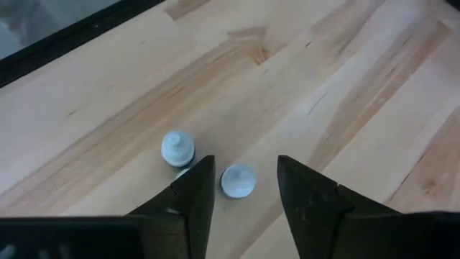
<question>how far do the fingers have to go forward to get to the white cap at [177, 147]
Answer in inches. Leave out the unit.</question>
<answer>0.3</answer>
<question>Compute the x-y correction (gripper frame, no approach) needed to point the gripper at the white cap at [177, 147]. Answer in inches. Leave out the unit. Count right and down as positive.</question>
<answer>-1.4, -0.3</answer>
